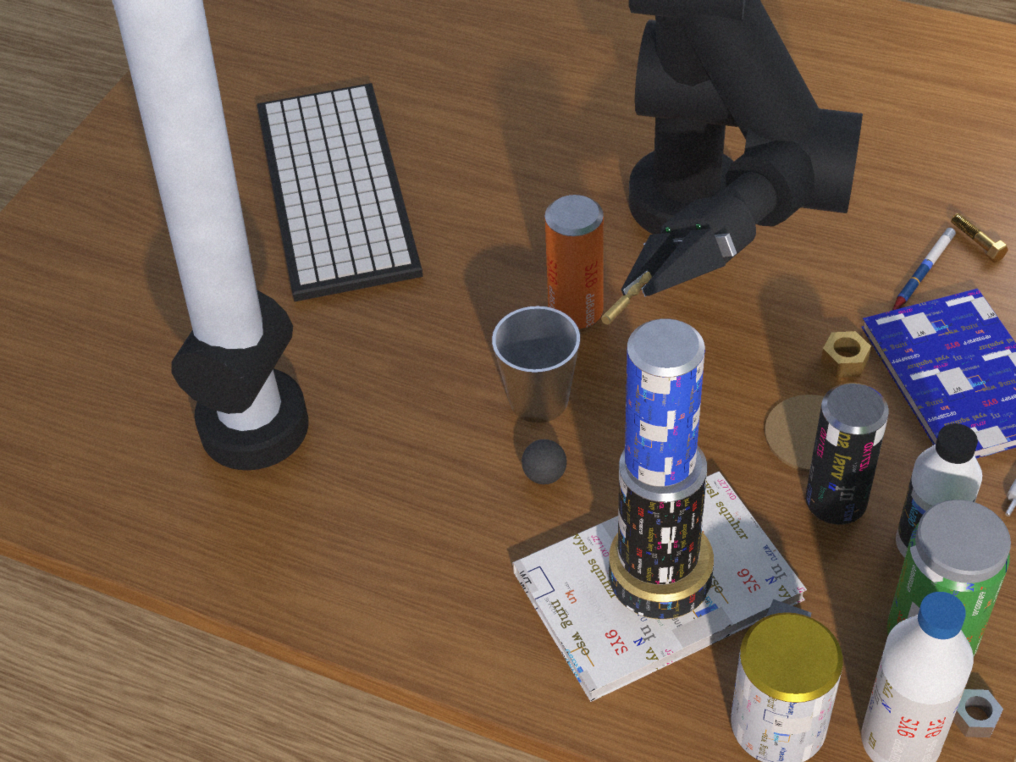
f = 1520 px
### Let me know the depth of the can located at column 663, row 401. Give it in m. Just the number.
1.05

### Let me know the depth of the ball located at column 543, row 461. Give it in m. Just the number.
1.32

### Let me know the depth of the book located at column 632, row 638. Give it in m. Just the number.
1.23

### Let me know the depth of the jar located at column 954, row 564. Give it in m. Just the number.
1.11

